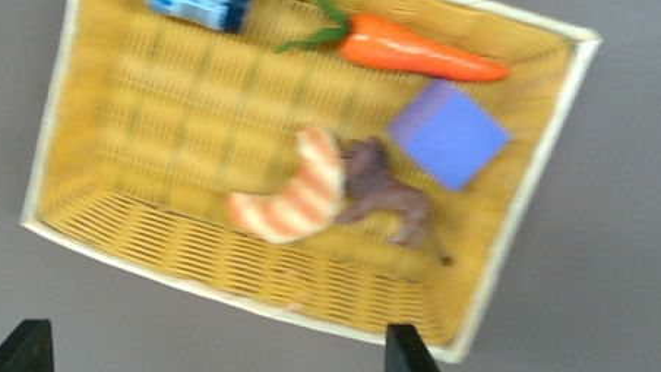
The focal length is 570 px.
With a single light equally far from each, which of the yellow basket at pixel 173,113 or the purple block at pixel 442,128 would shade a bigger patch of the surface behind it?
The yellow basket.
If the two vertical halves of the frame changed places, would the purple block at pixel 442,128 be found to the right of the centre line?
No.
